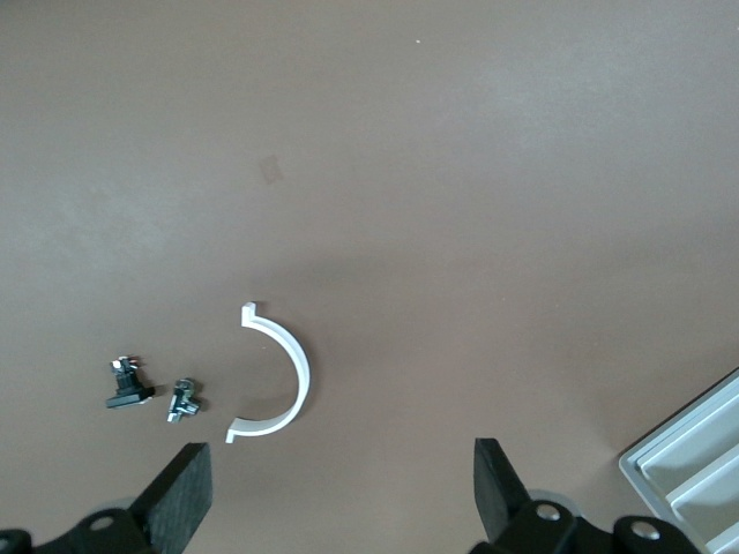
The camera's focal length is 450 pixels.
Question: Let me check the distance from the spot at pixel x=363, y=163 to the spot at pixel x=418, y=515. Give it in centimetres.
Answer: ~47.6 centimetres

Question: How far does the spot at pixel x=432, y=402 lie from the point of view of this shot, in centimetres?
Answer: ~57.5 centimetres

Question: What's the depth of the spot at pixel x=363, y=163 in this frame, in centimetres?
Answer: ~51.6 centimetres

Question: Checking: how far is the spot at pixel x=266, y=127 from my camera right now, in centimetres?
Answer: ~51.7 centimetres

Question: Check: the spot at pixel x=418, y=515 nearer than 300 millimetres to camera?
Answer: nope

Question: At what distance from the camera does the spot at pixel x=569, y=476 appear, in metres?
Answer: ~0.581 metres

